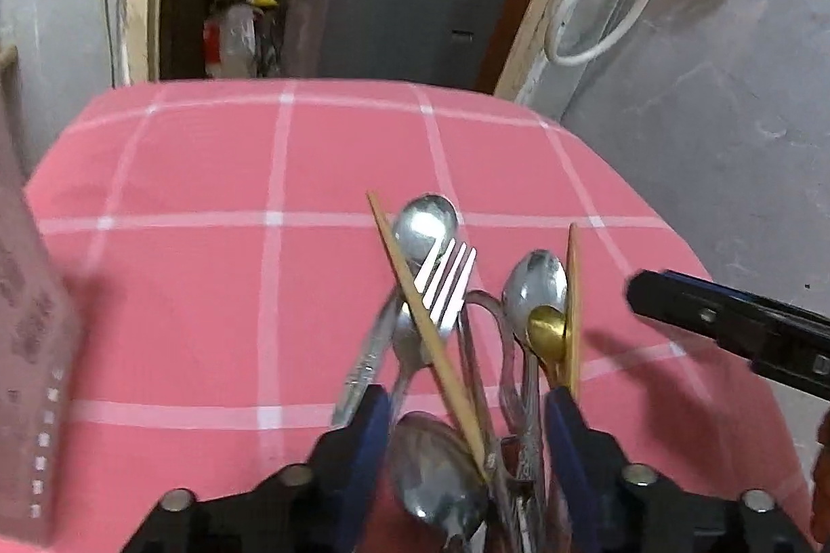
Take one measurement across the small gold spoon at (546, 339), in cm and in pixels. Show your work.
Physical size ≈ 3.5 cm
Opposite edges: (546, 305), (547, 378)
Apparent size = √((547 − 546)² + (378 − 305)²) = 73 px
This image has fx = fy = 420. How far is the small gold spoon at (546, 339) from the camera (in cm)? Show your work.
Distance from the camera = focal length × physical size / apparent size = 420 × 3.5 / 73 = 20.1 cm
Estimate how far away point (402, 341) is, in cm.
18.0
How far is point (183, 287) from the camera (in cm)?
15.9
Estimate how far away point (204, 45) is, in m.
1.035
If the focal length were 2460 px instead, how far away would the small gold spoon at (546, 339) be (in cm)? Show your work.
Distance from the camera = focal length × physical size / apparent size = 2460 × 3.5 / 73 = 117.9 cm
